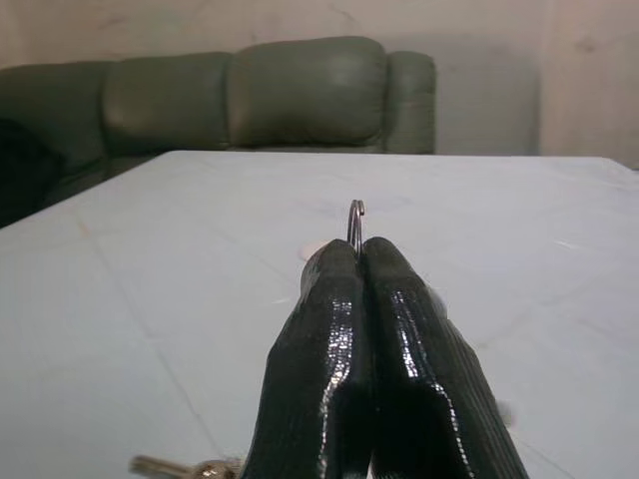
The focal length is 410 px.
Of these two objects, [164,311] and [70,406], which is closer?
[70,406]

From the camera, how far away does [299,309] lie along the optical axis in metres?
0.07

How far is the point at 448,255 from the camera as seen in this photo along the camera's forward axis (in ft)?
1.12

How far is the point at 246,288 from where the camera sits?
0.31 metres

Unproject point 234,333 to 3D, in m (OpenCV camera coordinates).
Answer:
(-0.053, 0.062, 0.256)

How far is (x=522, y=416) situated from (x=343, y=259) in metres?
0.16

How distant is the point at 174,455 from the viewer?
6.88 inches

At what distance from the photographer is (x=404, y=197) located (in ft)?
1.61

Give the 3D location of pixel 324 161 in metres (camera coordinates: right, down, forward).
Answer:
(0.016, -0.152, 0.813)

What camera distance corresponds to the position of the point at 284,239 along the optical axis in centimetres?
38.5

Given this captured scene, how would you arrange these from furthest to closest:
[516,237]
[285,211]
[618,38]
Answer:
[618,38] > [285,211] > [516,237]

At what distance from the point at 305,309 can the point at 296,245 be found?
11.94 inches

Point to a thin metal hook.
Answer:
(355, 221)

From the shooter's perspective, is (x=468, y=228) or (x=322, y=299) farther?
(x=468, y=228)

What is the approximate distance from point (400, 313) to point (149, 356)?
0.22 metres

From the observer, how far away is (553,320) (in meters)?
0.25

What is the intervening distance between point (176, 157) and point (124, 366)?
69.9 cm

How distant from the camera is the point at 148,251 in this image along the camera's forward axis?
37.5 cm
